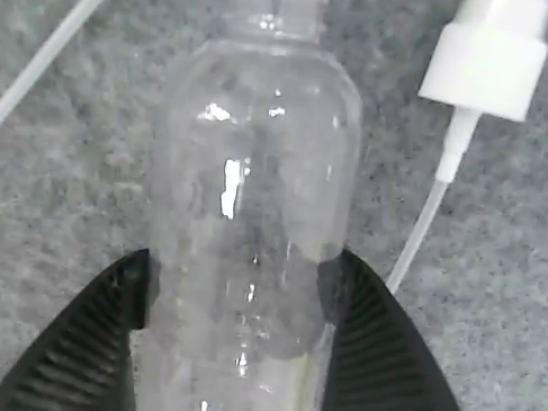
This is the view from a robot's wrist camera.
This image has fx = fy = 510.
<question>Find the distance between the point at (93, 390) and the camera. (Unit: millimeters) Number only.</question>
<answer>85</answer>
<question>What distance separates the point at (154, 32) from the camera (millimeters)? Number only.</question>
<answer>106</answer>
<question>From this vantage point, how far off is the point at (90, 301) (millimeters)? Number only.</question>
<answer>103</answer>
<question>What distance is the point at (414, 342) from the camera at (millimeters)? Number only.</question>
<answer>97</answer>
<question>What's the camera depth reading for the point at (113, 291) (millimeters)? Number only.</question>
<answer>108</answer>
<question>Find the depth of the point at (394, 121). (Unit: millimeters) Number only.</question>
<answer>119</answer>
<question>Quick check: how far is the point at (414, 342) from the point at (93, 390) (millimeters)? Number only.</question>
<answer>58</answer>
